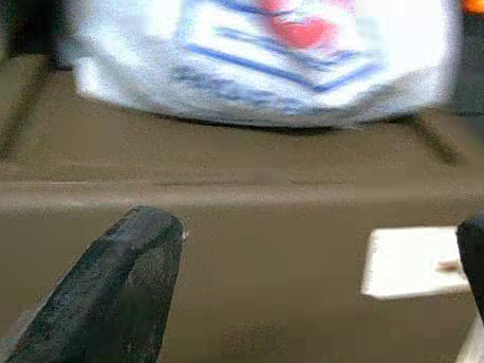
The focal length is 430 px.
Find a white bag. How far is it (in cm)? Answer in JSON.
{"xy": [329, 37], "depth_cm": 29.2}
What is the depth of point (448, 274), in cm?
30.3
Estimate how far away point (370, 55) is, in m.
0.318
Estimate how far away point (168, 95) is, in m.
0.301
